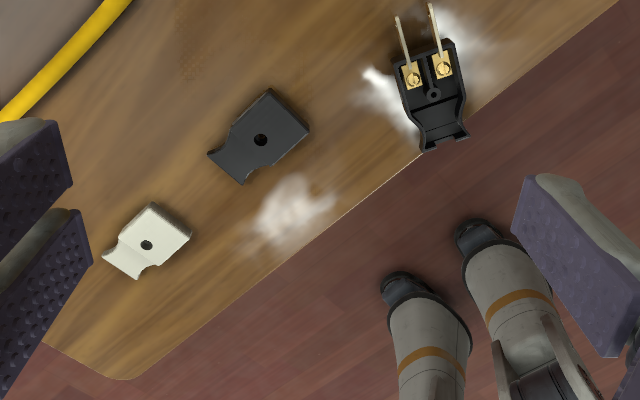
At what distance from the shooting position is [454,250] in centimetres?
87.6

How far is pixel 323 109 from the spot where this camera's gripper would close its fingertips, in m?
0.084

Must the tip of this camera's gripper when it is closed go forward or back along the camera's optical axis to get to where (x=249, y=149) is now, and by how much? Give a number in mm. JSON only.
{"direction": "forward", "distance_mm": 78}

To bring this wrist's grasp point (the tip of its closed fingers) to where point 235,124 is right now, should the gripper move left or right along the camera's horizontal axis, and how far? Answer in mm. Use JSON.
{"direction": "left", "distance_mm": 30}

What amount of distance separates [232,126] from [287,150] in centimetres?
2.5

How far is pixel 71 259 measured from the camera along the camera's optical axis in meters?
0.128

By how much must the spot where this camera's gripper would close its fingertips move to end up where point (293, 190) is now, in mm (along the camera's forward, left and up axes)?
(95, 7, 4)

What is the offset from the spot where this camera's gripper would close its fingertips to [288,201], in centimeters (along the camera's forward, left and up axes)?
(9.8, 1.0, -0.1)

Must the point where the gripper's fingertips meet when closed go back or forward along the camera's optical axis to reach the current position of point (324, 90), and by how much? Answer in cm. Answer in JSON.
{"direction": "forward", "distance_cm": 7.0}

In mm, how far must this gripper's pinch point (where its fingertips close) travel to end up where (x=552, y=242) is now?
65

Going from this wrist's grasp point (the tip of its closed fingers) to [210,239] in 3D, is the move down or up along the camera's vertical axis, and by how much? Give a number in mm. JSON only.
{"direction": "down", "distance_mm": 20}

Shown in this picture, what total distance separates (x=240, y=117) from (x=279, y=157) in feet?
0.079

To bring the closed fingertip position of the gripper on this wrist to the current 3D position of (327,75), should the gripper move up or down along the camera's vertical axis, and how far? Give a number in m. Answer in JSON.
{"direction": "up", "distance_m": 0.051}

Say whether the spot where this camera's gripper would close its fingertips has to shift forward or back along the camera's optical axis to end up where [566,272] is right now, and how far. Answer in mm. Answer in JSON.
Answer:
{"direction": "back", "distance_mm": 22}

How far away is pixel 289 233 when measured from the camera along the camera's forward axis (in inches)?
9.45

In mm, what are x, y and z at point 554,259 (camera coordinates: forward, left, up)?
(116, -57, -14)

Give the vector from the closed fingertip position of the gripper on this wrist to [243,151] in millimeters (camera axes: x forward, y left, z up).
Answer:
(79, 28, 21)

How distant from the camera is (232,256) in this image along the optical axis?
9.70 inches

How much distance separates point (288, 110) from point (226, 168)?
0.130 feet

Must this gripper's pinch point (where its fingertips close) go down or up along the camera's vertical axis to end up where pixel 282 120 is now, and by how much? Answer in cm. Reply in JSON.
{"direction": "up", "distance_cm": 3.3}
